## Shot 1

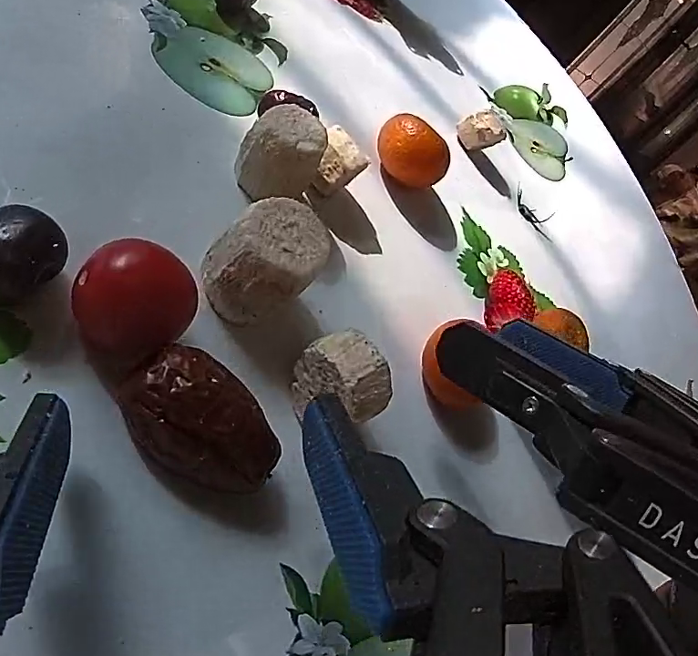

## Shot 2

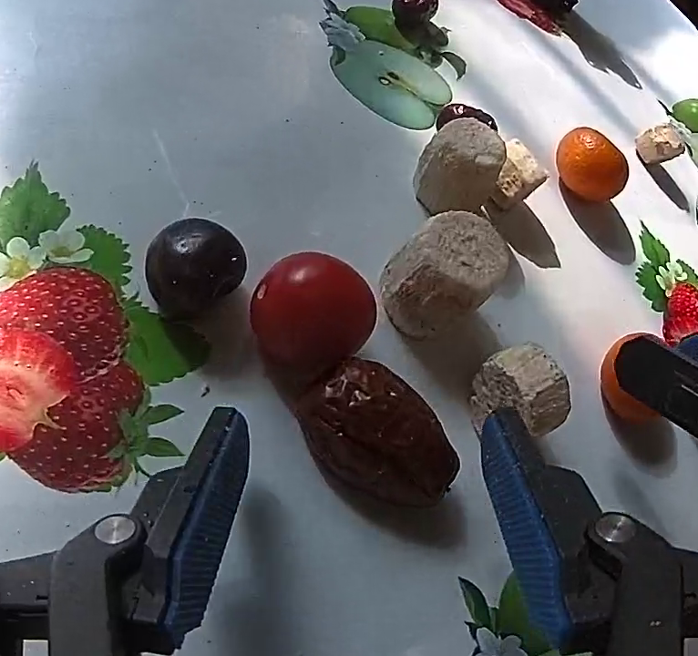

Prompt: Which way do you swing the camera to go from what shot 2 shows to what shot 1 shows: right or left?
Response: Right

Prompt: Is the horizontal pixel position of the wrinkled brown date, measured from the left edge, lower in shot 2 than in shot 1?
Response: No

